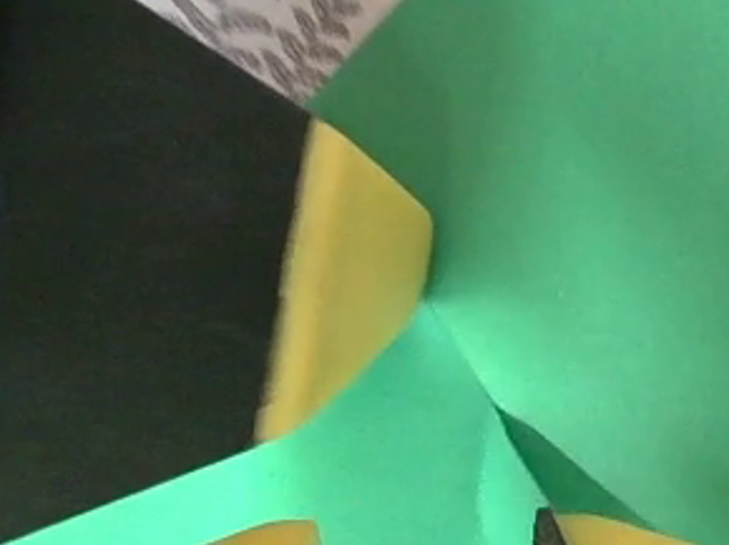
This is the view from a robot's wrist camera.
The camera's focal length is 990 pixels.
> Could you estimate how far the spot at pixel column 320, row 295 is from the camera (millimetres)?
108 millimetres
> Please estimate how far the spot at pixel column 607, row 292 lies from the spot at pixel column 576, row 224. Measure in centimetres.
1.0 centimetres
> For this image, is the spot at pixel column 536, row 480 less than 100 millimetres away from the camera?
no
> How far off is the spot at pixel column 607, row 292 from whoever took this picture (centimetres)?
12.6 centimetres
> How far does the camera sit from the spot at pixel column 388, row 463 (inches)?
5.7 inches
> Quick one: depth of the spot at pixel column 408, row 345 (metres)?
0.143 metres
